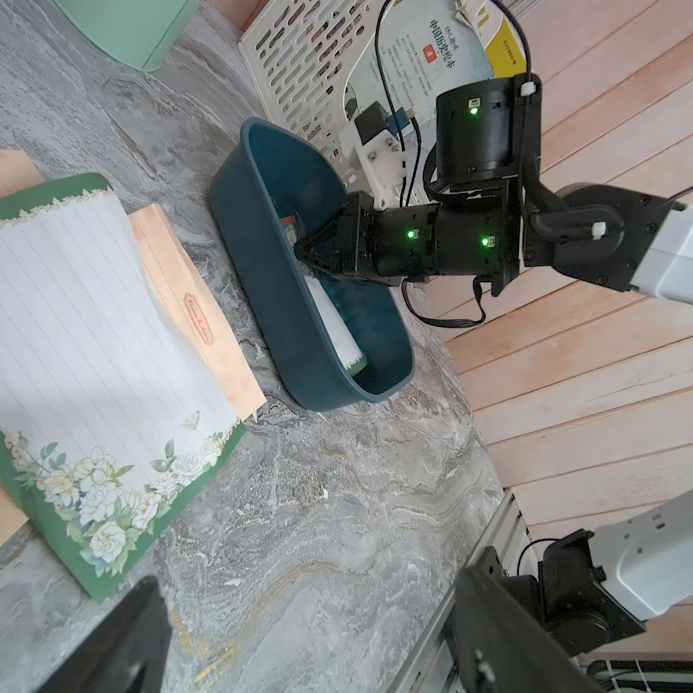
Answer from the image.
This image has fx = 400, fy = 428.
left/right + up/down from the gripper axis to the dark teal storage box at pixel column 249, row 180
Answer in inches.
left 1.9 inches; up 2.6 inches
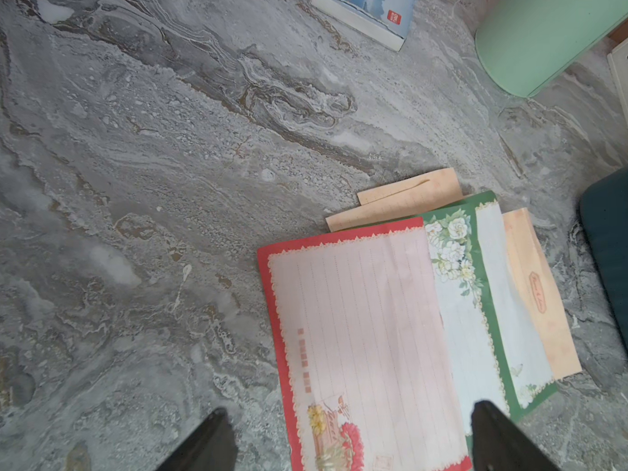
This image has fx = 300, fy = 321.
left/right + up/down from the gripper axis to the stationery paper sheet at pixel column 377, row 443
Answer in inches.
right 0.7 inches; down 4.8 inches
